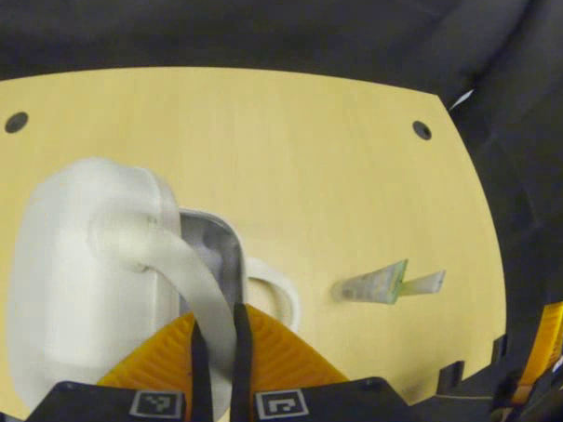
What is the depth value of the green-ended skin care tube at (386, 282)? In centimetres, please.
33.7 centimeters
Does the pale wood bench at (278, 148) fall at a range of less than 100 centimeters from the camera? Reply YES or NO.
YES
Check whether the distance from the camera to the surface at (147, 55) exceeds 40 centimeters. Reply YES or NO.
YES
So how far away from us is the surface at (261, 198) in this picture? In centimetres, please.
50.1 centimeters
How far back from the lens is the surface at (369, 32)? In centimetres, please.
68.0 centimeters
How much further from the lens than the surface at (196, 362) is the surface at (403, 209)? In centimetres, please.
48.5 centimeters
Where along the depth axis is the surface at (390, 276), counting from the camera? In centimetres, please.
33.9 centimeters
I'd like the distance from the camera to the surface at (300, 268). In centimetres, please.
47.4 centimeters
